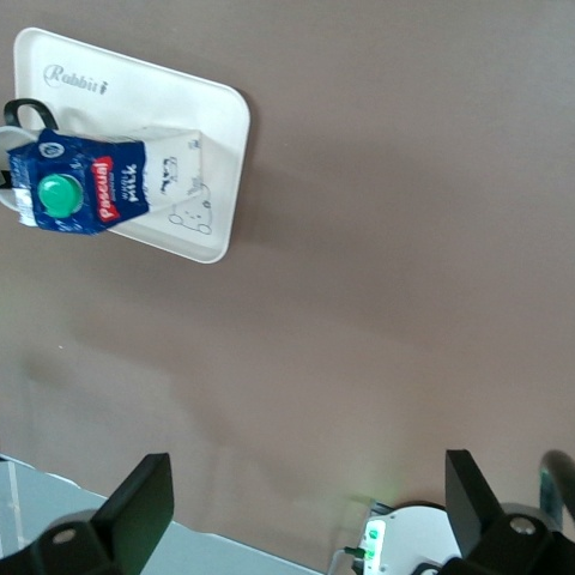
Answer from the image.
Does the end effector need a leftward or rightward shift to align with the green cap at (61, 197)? Left.
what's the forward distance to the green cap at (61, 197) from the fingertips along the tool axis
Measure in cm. 24.0 cm.
